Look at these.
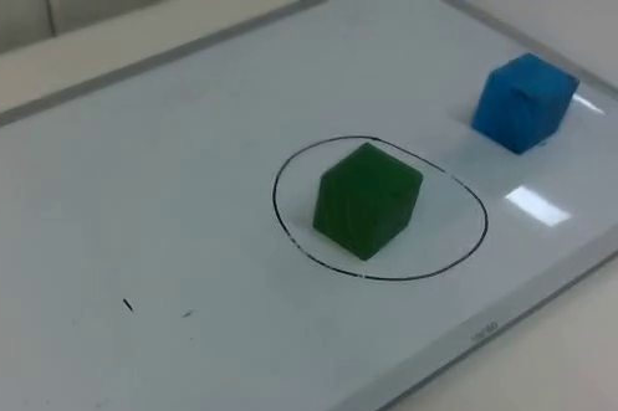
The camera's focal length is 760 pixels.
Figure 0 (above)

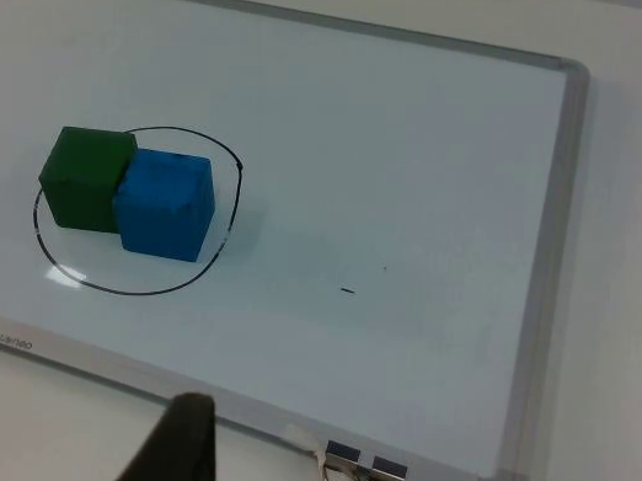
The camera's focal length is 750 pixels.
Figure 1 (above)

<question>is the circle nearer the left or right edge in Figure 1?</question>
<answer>left</answer>
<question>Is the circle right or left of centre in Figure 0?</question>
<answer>right</answer>
